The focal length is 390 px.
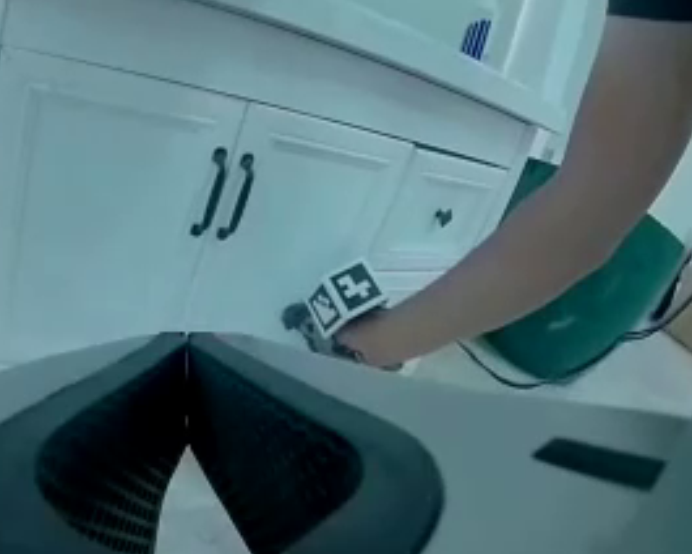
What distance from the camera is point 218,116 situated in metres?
0.41

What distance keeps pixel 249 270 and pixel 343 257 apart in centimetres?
16.4

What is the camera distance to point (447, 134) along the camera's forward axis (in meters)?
0.65

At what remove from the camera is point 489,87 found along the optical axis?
0.60 m

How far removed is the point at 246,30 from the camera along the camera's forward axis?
1.197ft

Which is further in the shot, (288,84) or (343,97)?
(343,97)

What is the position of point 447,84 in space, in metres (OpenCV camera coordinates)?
(0.161, -0.260, 0.551)

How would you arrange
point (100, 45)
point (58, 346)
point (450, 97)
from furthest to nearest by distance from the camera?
point (450, 97), point (58, 346), point (100, 45)

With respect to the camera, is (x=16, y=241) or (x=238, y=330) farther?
(x=238, y=330)

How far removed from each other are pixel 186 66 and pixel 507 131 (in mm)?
616

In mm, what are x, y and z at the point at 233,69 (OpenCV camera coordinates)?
(-112, -226, 384)

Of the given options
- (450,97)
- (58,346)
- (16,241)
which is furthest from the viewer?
(450,97)

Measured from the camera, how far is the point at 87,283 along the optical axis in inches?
17.21

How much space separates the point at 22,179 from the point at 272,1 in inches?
13.27

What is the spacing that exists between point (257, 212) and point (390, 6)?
1.01 metres

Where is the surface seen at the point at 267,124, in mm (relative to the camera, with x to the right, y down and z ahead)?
(-86, -181, 450)

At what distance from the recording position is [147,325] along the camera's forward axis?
53.4 cm

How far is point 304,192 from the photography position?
54.4cm

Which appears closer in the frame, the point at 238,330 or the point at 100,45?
the point at 100,45

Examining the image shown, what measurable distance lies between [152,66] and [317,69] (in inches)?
8.13

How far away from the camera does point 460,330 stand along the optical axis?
49.8 cm

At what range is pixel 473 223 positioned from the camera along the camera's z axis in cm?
83.9

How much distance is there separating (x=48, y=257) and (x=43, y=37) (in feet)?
0.87
